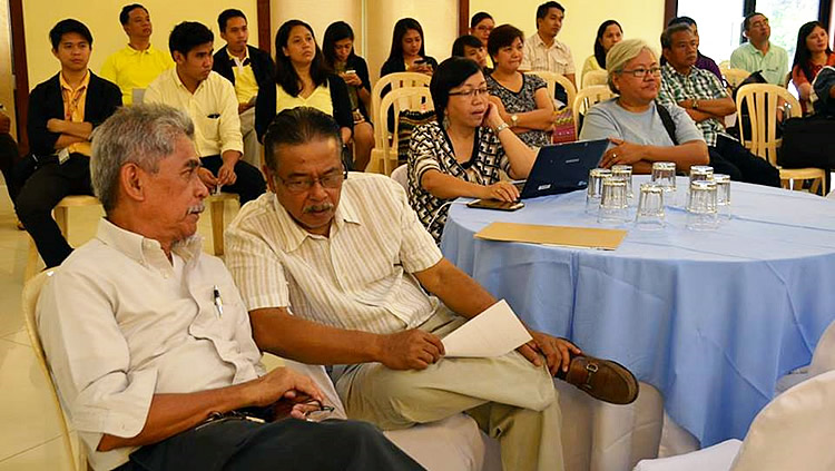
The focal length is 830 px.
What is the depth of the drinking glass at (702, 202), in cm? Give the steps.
Endpoints: (701, 180), (703, 230)
Real size ≈ 14.1 cm
Size in pixels = √((703 − 701)² + (230 − 180)²) = 50 px
Depth = focal length × real size / size in pixels = 830 × 14.1 / 50 = 234.1 cm
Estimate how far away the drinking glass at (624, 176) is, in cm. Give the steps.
Endpoints: (626, 165), (627, 198)
Real size ≈ 10.3 cm
Size in pixels = √((627 − 626)² + (198 − 165)²) = 33 px
Depth = focal length × real size / size in pixels = 830 × 10.3 / 33 = 259.1 cm
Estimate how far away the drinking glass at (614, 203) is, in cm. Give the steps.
Endpoints: (616, 176), (611, 224)
Real size ≈ 14.3 cm
Size in pixels = √((616 − 611)² + (224 − 176)²) = 48 px
Depth = focal length × real size / size in pixels = 830 × 14.3 / 48 = 247.3 cm
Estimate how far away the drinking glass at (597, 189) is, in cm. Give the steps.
Endpoints: (603, 168), (587, 211)
Real size ≈ 14.6 cm
Size in pixels = √((603 − 587)² + (211 − 168)²) = 46 px
Depth = focal length × real size / size in pixels = 830 × 14.6 / 46 = 263.4 cm
